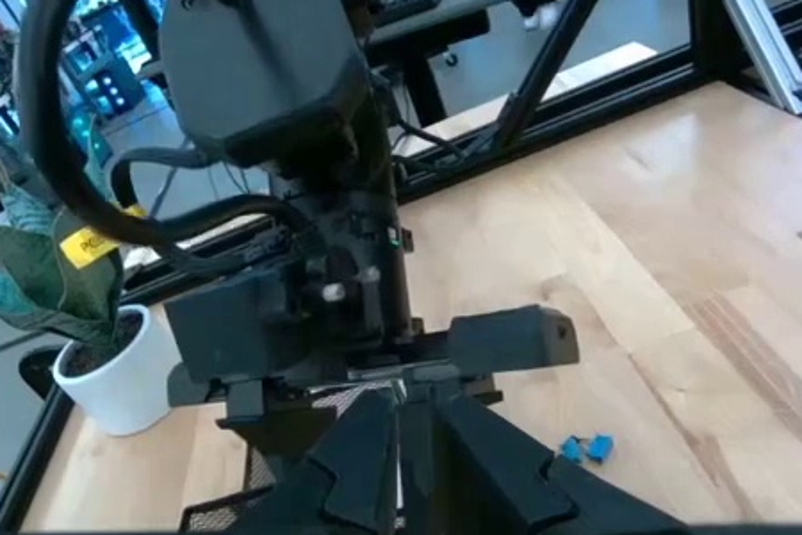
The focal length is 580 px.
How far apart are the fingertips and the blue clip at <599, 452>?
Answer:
260 millimeters
